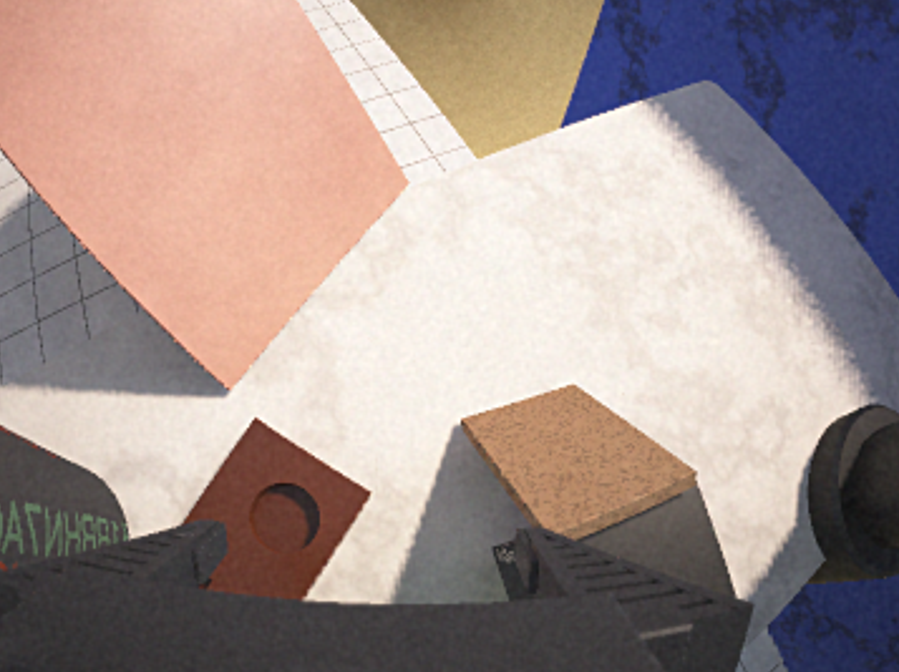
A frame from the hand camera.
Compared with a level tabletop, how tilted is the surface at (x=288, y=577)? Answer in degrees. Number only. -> 0
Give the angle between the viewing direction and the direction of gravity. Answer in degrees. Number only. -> 24
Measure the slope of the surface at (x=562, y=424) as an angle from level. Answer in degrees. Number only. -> 50
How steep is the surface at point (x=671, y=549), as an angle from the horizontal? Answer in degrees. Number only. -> 0
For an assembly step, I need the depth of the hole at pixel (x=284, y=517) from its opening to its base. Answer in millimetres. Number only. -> 8
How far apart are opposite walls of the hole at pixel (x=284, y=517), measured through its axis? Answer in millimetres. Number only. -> 27
